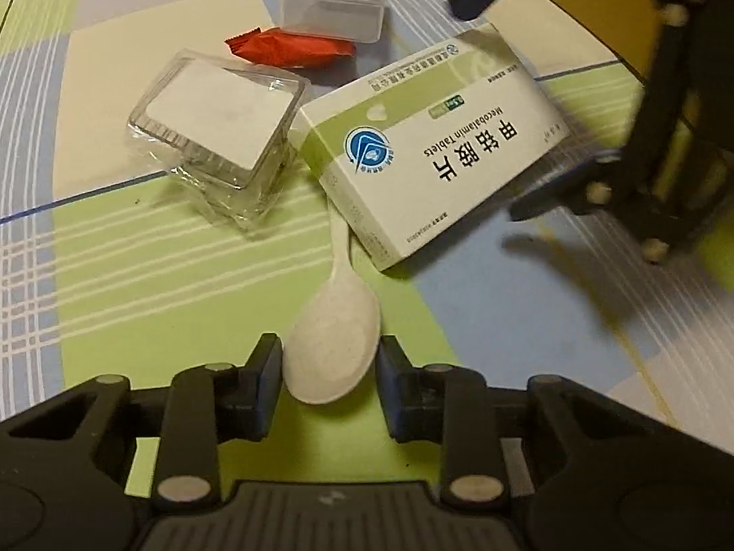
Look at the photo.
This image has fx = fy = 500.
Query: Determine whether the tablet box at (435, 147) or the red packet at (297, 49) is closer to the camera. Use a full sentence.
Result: Checking the tablet box at (435, 147) against the red packet at (297, 49), the one with less depth is the tablet box.
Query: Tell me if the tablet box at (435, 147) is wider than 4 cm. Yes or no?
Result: yes
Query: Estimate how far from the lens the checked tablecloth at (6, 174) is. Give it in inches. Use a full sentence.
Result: Relative to the camera, the checked tablecloth at (6, 174) sits at a depth of 9.0 in.
